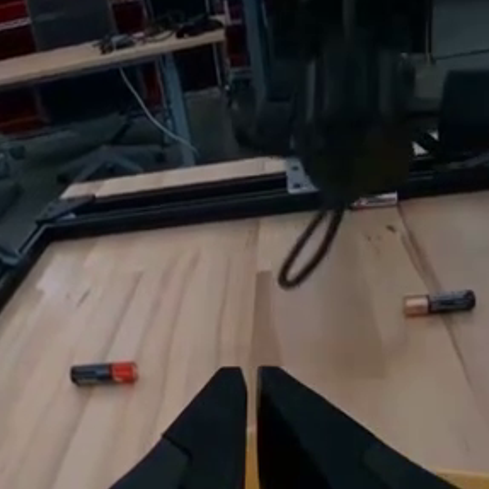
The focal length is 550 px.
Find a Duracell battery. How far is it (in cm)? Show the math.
Pixel: (454, 300)
Edge pixels: (403, 306), (475, 299)
Size in pixels = √((475 - 403)² + (306 - 299)²) = 72 px
Real size ≈ 4.9 cm
Depth = focal length · real size / size in pixels = 550 · 4.9 / 72 = 37.4 cm
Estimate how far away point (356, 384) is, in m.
0.362
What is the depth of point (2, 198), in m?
3.265
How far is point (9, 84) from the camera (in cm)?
266.1
